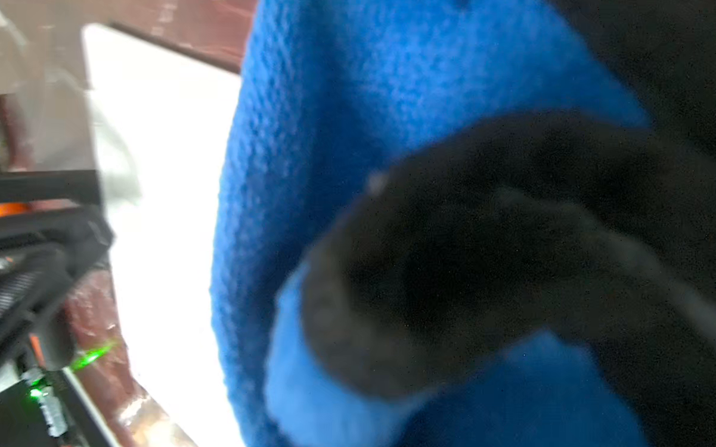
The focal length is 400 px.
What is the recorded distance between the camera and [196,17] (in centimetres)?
9.7

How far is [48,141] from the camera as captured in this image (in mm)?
190

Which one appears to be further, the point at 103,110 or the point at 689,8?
the point at 103,110

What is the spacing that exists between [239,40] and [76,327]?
0.254 meters

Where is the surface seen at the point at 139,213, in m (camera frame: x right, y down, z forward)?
(-0.086, -0.004, 0.151)

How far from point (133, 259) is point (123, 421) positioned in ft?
0.468

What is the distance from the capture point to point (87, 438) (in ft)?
0.967

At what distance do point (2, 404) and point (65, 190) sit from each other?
246 mm

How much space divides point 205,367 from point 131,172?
0.076 m

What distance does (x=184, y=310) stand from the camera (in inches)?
6.11

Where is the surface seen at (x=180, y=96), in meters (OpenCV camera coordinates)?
(-0.053, -0.035, 0.112)

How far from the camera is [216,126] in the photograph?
4.18 inches

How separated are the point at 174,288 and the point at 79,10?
0.103 meters

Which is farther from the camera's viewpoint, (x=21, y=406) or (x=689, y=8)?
(x=21, y=406)

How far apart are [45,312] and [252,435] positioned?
95 mm

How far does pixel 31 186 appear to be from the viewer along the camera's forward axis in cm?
14.2

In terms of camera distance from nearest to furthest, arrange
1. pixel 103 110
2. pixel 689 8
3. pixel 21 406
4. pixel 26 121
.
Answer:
pixel 689 8 → pixel 103 110 → pixel 26 121 → pixel 21 406

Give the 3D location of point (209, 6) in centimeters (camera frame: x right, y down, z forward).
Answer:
(-3.8, -5.1, 9.3)

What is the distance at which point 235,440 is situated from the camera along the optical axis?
0.166 m

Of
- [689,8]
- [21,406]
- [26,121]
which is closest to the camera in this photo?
[689,8]

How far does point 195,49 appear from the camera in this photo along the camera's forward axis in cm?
10.2

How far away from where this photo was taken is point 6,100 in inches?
8.34
